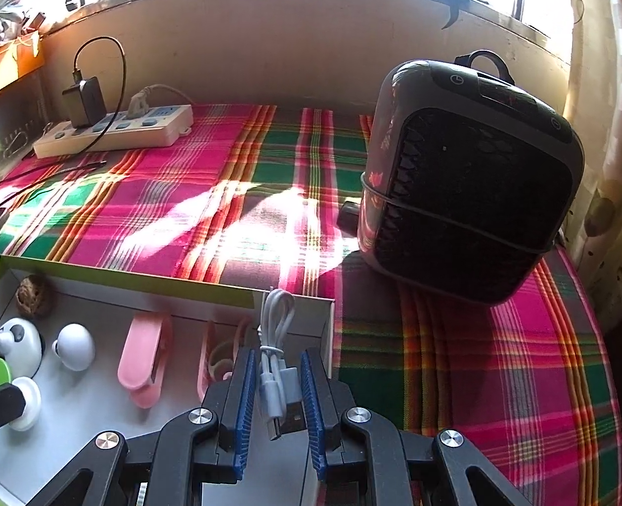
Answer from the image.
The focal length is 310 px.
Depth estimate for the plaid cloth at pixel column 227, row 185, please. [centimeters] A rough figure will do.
25 centimeters.
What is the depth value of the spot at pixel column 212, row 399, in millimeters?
82 millimeters.
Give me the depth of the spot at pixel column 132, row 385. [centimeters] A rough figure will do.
11 centimeters.
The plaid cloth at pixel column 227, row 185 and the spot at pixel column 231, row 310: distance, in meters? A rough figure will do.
0.14 meters.
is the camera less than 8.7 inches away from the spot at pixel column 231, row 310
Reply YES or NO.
YES.
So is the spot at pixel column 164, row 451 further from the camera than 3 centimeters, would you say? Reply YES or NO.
YES.
